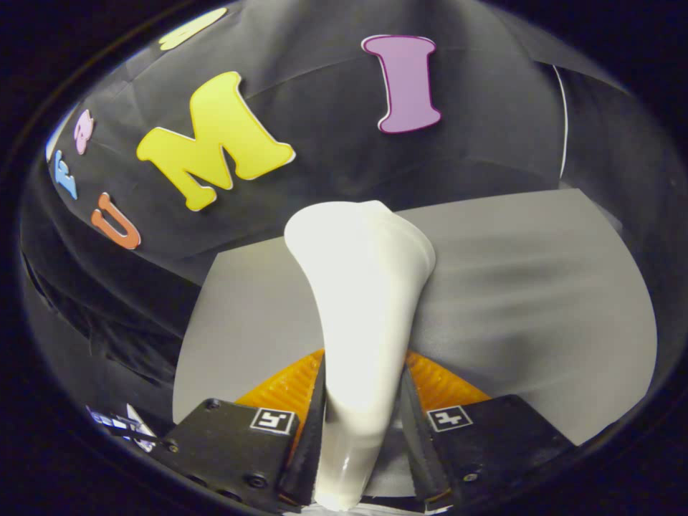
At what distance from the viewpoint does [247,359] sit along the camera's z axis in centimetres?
18.5

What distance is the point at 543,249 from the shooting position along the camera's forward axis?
147 millimetres

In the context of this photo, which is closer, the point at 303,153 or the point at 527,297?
the point at 527,297

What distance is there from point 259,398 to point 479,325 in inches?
5.76

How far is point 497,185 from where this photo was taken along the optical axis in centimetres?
51.3

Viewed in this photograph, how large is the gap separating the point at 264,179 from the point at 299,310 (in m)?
0.419

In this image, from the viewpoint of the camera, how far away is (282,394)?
84 mm

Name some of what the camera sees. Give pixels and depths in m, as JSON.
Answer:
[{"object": "white garment steamer", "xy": [360, 301], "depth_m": 0.132}, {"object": "grey garment", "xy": [528, 301], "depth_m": 0.129}]

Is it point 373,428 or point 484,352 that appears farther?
point 484,352

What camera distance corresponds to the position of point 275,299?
0.219 metres

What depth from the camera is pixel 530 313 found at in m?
0.122

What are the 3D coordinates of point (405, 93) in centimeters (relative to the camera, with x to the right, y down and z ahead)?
(11.9, -40.3, 35.2)

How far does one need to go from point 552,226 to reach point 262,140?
508 millimetres

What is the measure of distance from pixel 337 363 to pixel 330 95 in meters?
0.490

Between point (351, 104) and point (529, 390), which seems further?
point (351, 104)

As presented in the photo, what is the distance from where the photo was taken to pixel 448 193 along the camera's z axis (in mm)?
588

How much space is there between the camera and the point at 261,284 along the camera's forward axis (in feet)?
0.786

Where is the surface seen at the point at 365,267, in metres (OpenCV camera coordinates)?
(0.013, 0.007, 0.140)
